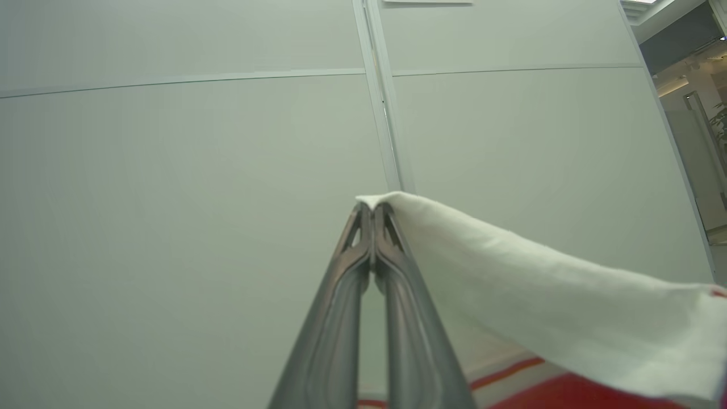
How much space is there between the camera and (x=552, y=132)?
83.4 cm

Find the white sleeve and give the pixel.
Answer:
[539,284]

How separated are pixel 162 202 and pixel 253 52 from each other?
43.2 cm

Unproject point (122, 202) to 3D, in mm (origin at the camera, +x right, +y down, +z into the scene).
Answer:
(-521, 19, 576)

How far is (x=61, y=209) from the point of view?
0.547 m

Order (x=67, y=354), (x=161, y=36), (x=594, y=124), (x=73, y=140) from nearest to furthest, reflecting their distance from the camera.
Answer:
(x=67, y=354) < (x=73, y=140) < (x=161, y=36) < (x=594, y=124)

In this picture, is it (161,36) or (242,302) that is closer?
(242,302)

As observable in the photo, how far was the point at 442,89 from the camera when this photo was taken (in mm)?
808

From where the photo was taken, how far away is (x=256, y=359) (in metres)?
0.558

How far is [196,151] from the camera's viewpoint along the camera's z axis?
630 mm

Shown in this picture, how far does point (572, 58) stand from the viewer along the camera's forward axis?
92.5cm

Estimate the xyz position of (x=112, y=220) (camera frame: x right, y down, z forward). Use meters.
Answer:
(-0.536, 0.056, 0.565)

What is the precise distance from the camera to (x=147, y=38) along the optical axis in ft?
2.173

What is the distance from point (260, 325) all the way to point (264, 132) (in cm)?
43.8

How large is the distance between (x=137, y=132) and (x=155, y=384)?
21.06 inches

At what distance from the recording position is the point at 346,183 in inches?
26.70

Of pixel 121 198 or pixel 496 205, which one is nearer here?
pixel 121 198

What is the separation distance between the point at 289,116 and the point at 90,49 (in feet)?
1.647
